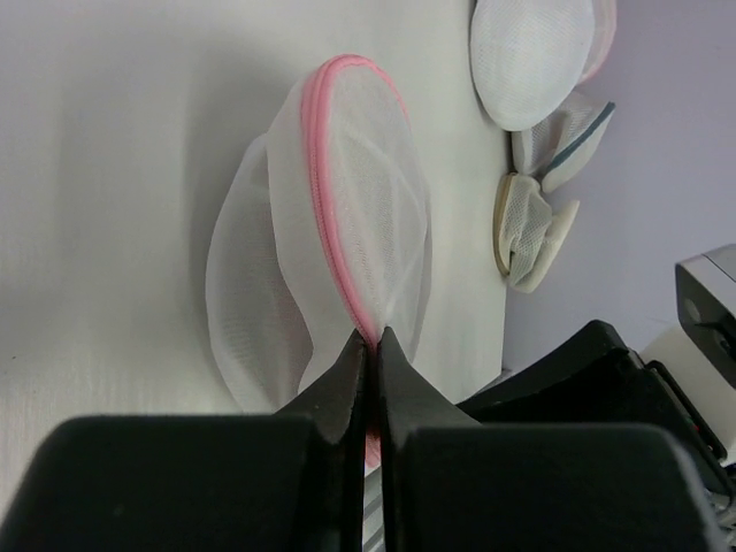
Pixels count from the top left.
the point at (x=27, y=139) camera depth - 13.7 cm
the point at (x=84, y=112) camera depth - 15.1 cm
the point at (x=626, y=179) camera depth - 71.2 cm
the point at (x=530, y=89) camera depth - 52.4 cm
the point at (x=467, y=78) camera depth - 50.0 cm
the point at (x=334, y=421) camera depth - 7.4 cm
